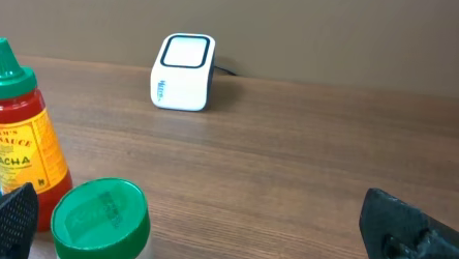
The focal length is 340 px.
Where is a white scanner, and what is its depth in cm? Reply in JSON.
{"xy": [180, 78], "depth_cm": 51.0}
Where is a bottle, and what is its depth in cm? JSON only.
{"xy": [31, 161], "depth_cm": 28.4}
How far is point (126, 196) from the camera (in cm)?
24.2
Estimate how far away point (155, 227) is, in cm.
32.2
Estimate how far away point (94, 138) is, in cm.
45.9
